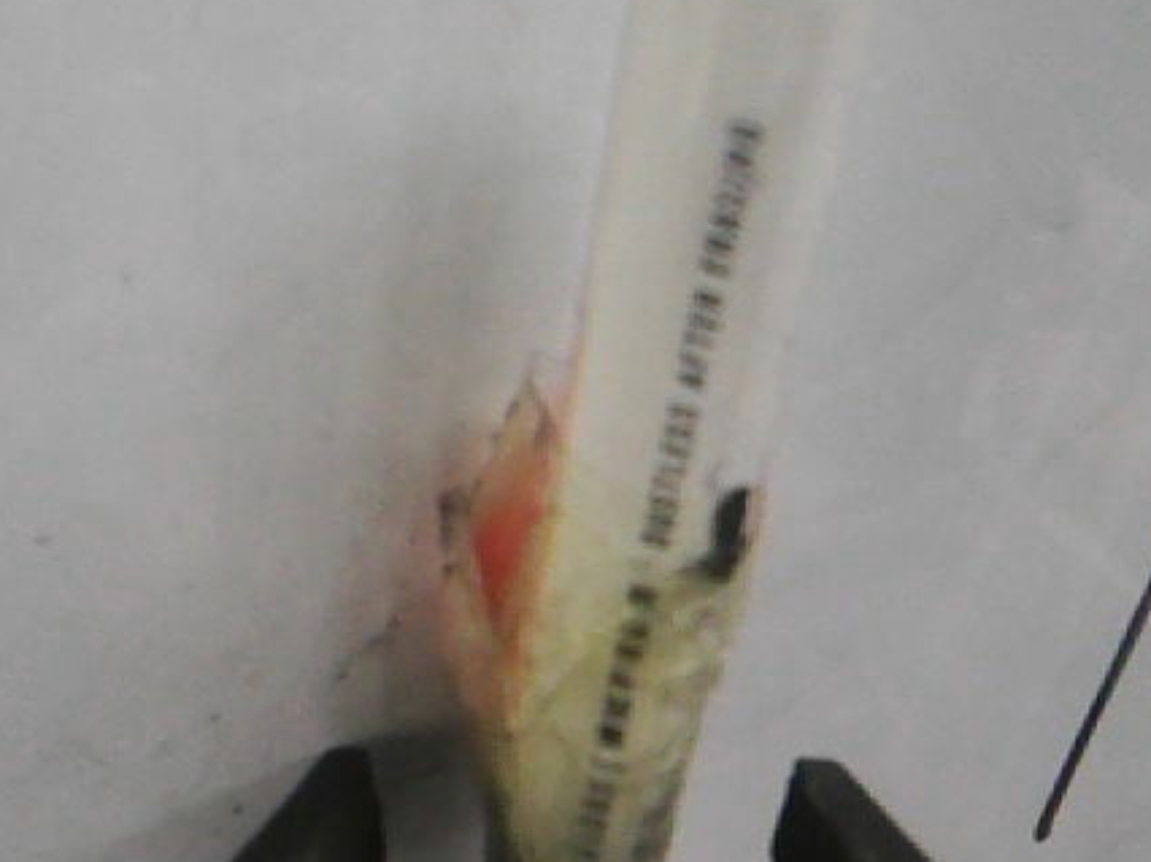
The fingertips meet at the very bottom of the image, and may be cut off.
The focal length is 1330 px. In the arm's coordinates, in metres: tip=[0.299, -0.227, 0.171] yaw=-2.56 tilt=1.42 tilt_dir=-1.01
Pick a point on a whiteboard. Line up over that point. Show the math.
Whiteboard: pixel (155, 206)
Where the gripper would land: (575, 849)
Offset right in the picture ≈ -0.038 m
Offset up in the picture ≈ 0.002 m
Picture right, in the arm's axes = (cos(yaw), sin(yaw)) = (cos(-2.56), sin(-2.56)) = (-0.836, -0.549)
Picture up, in the arm's axes = (-sin(yaw), cos(yaw)) = (0.549, -0.836)
Move = offset right × picture right + offset up × picture up = -0.038 × (-0.836, -0.549) + 0.002 × (0.549, -0.836) = (0.033, 0.019) m
Goal = tip + move = (0.299, -0.227) + (0.033, 0.019) = (0.332, -0.208) m
Length of the move = √(0.033² + 0.019²) = 0.038 m
Lined up to begin with (within 0.02 m)? 0.038 ≥ 0.02, so no
